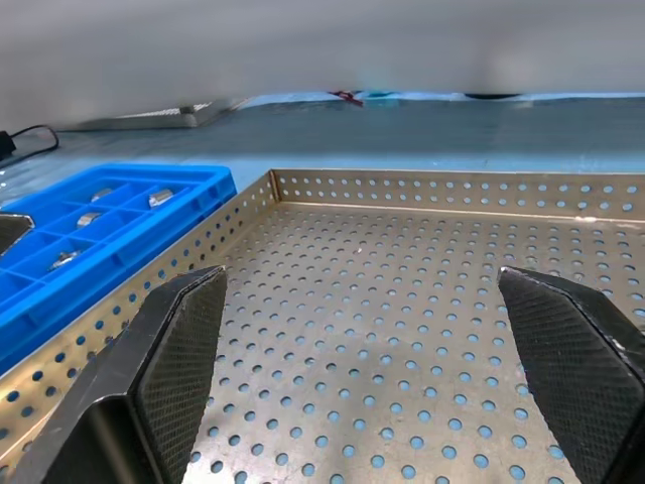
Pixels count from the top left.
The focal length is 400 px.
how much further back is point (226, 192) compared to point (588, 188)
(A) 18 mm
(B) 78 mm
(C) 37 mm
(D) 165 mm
B

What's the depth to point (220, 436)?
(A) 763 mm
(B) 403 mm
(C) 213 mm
C

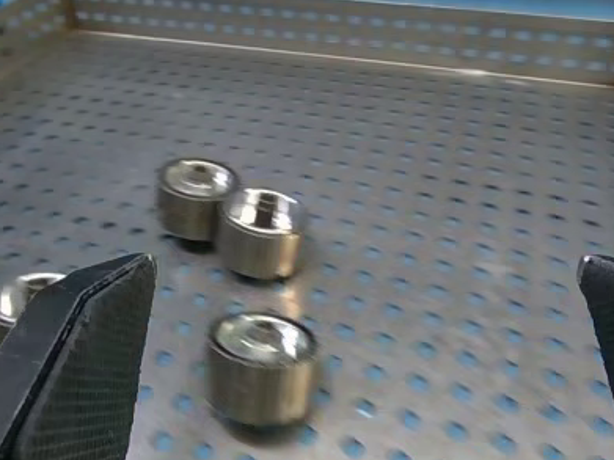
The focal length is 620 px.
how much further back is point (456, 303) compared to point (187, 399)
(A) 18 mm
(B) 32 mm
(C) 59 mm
B

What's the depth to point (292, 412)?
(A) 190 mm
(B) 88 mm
A

